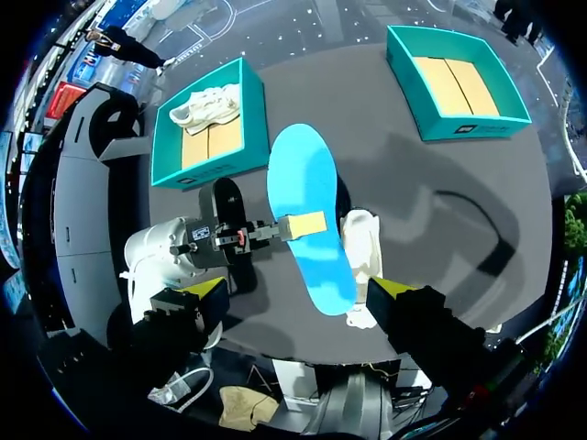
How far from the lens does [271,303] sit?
1.681 feet

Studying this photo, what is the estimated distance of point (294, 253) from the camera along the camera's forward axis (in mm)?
225

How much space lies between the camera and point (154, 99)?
2.105 m

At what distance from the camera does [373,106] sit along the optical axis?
434mm

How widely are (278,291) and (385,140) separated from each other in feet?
1.600

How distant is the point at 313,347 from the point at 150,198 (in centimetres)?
87.4

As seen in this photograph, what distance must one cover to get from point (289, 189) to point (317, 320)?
40.9 centimetres

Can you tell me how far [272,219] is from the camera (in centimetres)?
51.3

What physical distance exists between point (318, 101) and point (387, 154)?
23.7cm

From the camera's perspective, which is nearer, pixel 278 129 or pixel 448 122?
pixel 448 122

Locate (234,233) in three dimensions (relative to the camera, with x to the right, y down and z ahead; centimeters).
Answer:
(-7.0, 2.4, 20.7)

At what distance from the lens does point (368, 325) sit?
1.235 feet

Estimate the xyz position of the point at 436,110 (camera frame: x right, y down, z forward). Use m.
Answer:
(0.272, -0.199, 0.273)

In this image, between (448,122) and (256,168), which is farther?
(256,168)

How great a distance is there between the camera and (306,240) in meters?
0.221

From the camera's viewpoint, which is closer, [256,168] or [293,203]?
[293,203]

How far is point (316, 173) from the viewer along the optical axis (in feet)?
0.743
